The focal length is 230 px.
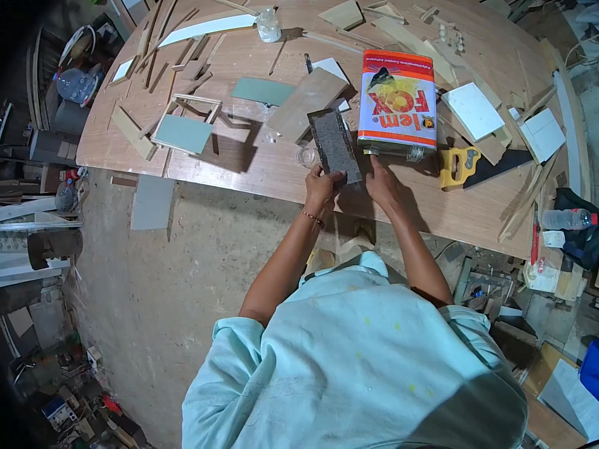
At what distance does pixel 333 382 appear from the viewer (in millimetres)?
187

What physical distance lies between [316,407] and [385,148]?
0.505 m

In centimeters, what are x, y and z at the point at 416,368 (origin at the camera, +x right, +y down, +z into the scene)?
(11.5, 14.8, 17.9)

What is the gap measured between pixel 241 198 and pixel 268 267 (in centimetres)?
105.2

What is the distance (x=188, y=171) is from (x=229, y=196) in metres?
0.781

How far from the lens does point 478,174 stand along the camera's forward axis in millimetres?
462

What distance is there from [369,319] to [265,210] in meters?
1.134

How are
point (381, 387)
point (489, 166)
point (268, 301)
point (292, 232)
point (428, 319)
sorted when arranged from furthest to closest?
point (489, 166)
point (292, 232)
point (268, 301)
point (428, 319)
point (381, 387)

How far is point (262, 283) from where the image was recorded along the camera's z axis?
35.3 centimetres

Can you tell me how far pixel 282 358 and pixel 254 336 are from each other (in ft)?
0.181

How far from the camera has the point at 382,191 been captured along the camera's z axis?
0.415 meters

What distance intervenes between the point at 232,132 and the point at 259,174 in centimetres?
15.1

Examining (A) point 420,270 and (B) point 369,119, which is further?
(B) point 369,119

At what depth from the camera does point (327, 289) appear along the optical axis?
346mm

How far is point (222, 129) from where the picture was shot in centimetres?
57.4

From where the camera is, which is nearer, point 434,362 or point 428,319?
point 434,362

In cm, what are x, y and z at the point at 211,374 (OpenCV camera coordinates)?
(-10.1, 15.9, 19.8)

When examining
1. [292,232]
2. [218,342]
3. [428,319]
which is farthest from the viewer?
[292,232]

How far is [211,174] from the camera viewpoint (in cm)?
57.6

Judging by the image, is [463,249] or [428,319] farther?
[463,249]

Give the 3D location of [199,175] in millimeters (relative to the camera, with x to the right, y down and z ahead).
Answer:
(-277, -134, 582)

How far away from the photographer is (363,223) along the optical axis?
122.9 centimetres

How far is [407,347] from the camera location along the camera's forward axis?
0.209 m
